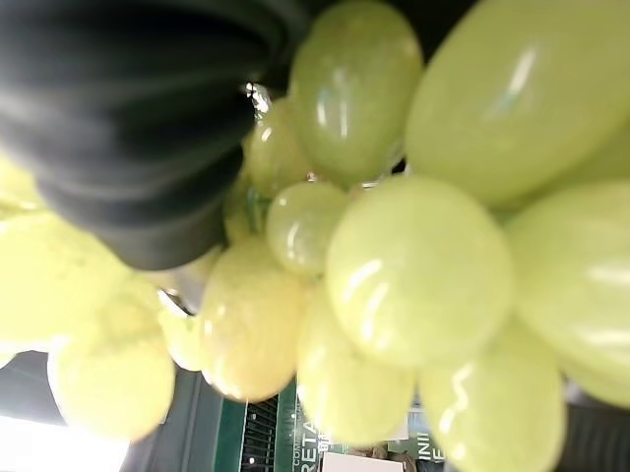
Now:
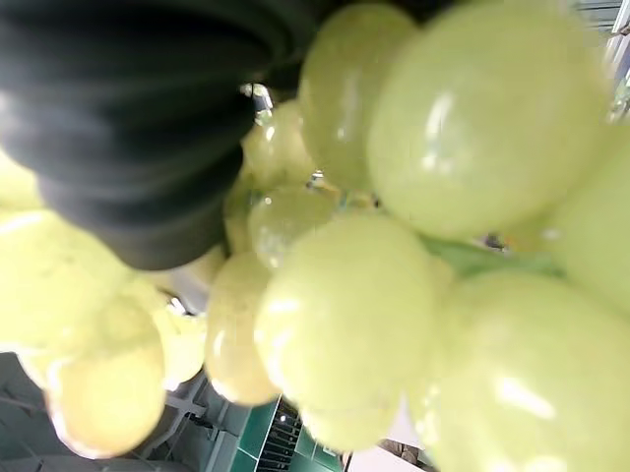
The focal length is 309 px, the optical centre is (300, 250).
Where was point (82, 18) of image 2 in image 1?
on the gripper
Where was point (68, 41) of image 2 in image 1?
on the gripper
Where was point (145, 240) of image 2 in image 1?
on the gripper
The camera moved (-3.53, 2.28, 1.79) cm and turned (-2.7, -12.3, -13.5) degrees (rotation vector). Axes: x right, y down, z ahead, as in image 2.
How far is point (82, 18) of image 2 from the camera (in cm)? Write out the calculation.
Match in image 1: it moves with the camera, so can't triangulate
Estimated depth ≈ 3.8 cm
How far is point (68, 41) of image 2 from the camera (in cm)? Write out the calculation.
Match in image 1: it moves with the camera, so can't triangulate
Estimated depth ≈ 3.9 cm
